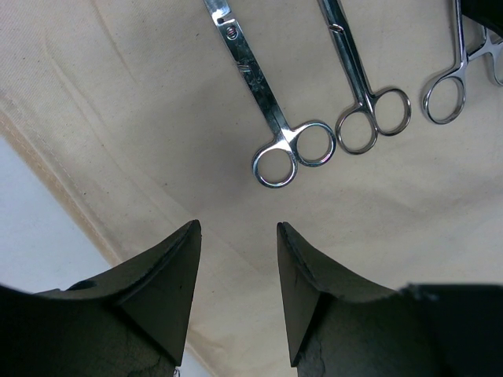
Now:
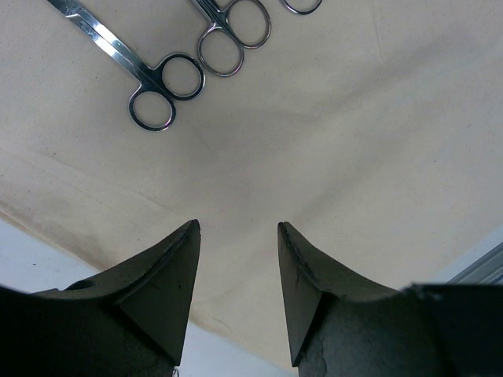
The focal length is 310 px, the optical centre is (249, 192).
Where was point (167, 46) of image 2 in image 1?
[312, 113]
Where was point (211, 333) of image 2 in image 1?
out of view
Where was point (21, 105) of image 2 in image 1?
[157, 130]
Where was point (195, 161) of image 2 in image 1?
[293, 225]
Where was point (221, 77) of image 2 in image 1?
[348, 153]
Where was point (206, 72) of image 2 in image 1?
[337, 146]
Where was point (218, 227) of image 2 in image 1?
hidden
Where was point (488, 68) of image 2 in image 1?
out of view
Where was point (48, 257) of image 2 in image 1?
hidden
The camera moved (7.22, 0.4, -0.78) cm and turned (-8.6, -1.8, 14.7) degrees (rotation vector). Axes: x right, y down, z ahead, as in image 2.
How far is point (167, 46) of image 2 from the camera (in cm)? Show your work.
Match in image 1: (312, 113)
Lens distortion: small
Corrected for the turn = (312, 113) rotated by (8.6, 1.8, -14.7) degrees = (296, 45)
Parallax in x = 296 - 167 = 129 px
Pixels from centre = 296 - 249 = 47 px
Depth = (focal length * move right - pixels from centre * move ahead) / parallax = (310 * 7.22 - 47 * (-0.78)) / 129 = (2238.2 - (-36.66)) / 129 = 2274.86 / 129 = 17.6 cm
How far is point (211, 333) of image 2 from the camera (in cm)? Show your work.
Match in image 1: out of view, so can't triangulate
Depth by eye: about 29.7 cm
